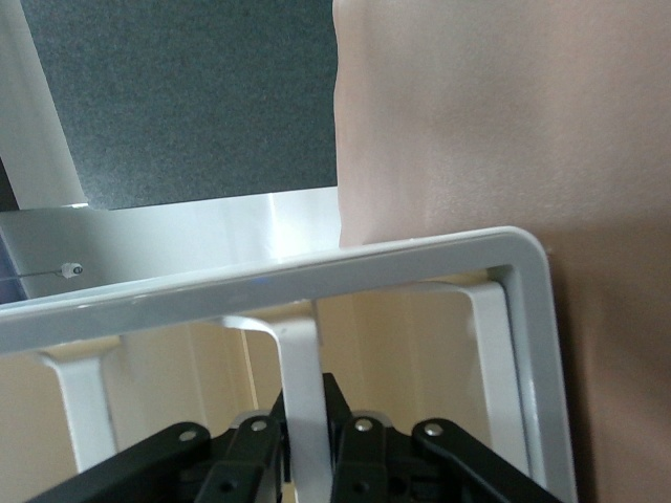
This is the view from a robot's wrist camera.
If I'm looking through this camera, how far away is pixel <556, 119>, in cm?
The camera is 14 centimetres from pixel <556, 119>.

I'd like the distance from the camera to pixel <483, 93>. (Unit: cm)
Pixel <483, 93> sits about 18 centimetres away.

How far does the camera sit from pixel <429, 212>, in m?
Depth: 0.26 metres.

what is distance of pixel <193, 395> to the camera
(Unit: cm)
Roughly 19 centimetres.

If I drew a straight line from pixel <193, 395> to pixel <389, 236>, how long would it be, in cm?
About 22 centimetres, straight-line.

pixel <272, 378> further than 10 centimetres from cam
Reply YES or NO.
YES.

